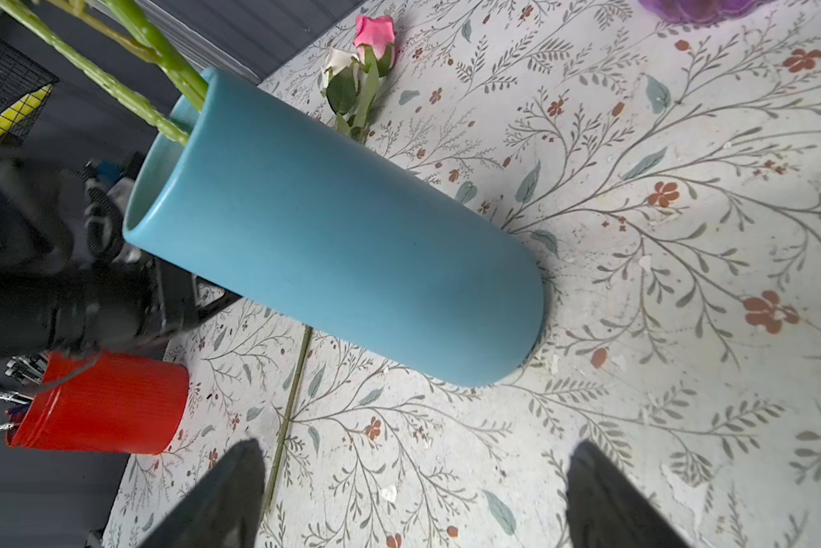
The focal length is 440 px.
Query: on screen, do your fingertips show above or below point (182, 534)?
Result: Above.
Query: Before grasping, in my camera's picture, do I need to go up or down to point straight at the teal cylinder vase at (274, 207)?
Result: Up.
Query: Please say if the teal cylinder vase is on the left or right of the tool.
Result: Left.
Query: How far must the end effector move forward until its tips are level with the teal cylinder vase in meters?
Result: 0.082 m.
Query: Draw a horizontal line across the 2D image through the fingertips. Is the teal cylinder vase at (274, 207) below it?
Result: No.
